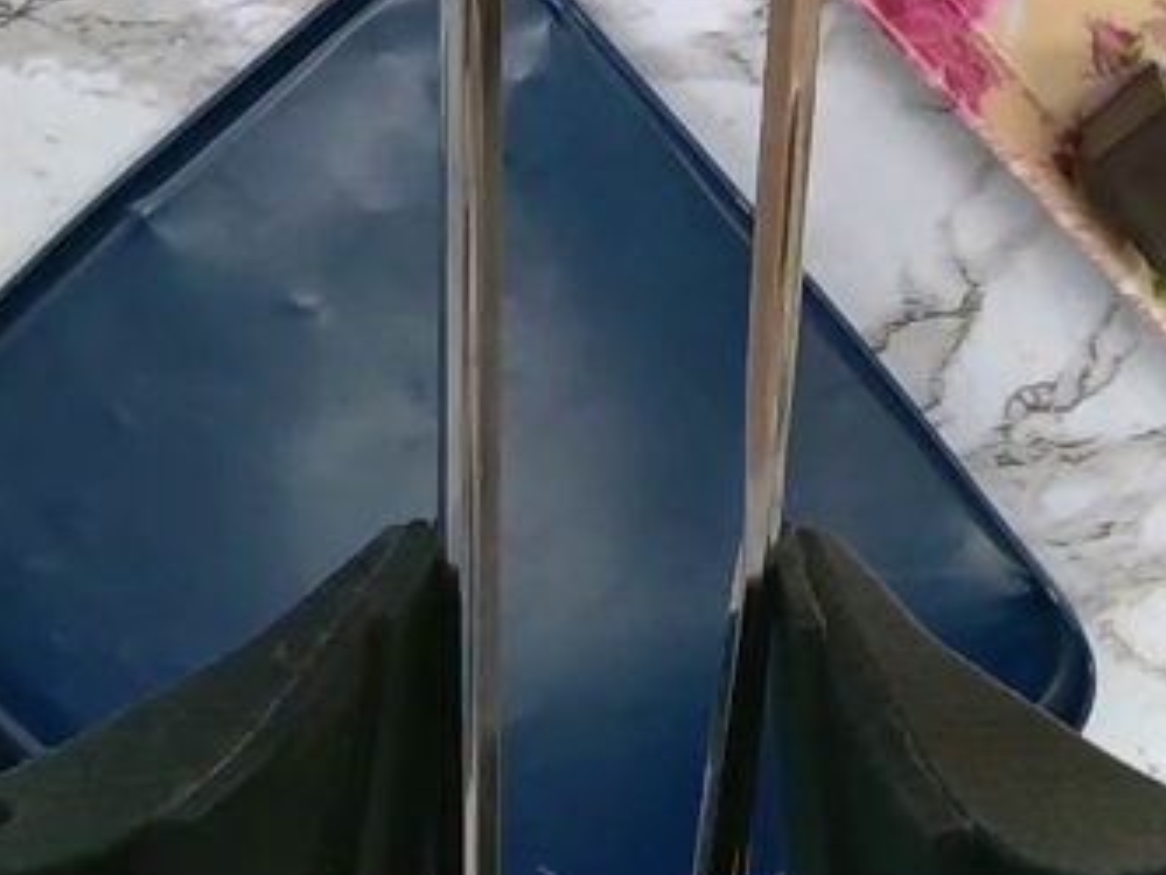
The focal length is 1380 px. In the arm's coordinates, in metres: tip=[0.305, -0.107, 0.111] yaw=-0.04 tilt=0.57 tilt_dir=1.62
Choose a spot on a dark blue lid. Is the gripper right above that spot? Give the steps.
Dark blue lid: at (243, 474)
Spot straight below the gripper: (665, 326)
Gap right in the picture ~ -0.079 m
Gap up in the picture ~ -0.030 m
Picture right, in the arm's axes = (cos(yaw), sin(yaw)) = (cos(-0.04), sin(-0.04)) = (0.999, -0.040)
Picture up, in the arm's axes = (-sin(yaw), cos(yaw)) = (0.040, 0.999)
Move = gap right * picture right + gap up * picture up = -0.079 * (0.999, -0.040) + (-0.030) * (0.040, 0.999) = (-0.080, -0.027) m
New position = tip + move = (0.305, -0.107) + (-0.080, -0.027) = (0.225, -0.134) m
Distance to move = sqrt((-0.080)**2 + (-0.027)**2) = 0.084 m
Lined up (within 0.02 m)? 0.084 >= 0.02, so no
